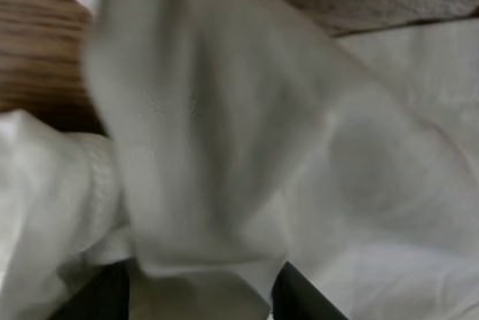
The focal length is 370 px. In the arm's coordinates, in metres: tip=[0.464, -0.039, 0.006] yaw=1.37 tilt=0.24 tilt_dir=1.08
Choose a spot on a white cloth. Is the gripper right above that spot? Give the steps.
White cloth: pixel (354, 156)
Going straight down, the gripper lands at: (198, 272)
Offset right in the image ~ 0.042 m
Offset up in the image ~ 0.027 m
Image right, in the arm's axes = (cos(yaw), sin(yaw)) = (cos(1.37), sin(1.37)) = (0.199, 0.980)
Image up, in the arm's axes = (-sin(yaw), cos(yaw)) = (-0.980, 0.199)
Move = offset right * image right + offset up * image up = 0.042 * (0.199, 0.980) + 0.027 * (-0.980, 0.199) = (-0.018, 0.047) m
Goal = tip + move = (0.464, -0.039) + (-0.018, 0.047) = (0.446, 0.008) m
Distance to move = sqrt((-0.018)**2 + 0.047**2) = 0.050 m
Lined up (within 0.02 m)? 0.050 >= 0.02, so no
